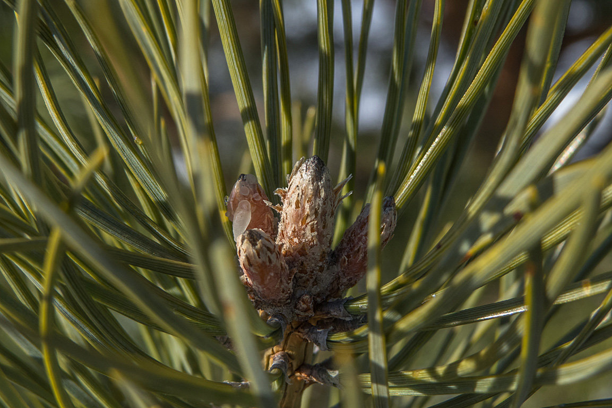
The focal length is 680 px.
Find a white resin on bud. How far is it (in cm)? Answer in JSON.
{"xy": [241, 218], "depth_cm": 6.4}
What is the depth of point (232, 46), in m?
0.07
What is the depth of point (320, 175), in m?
0.06
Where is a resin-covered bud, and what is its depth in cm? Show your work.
Location: (307, 218)
Endpoints: (302, 285), (311, 156)
Size in pixels = sqrt((311 - 302)^2 + (285 - 156)^2) = 129 px
True size: about 1.2 cm
Depth = focal length * true size / size in pixels = 680 * 1.2 / 129 = 6.3 cm
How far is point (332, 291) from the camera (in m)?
0.07
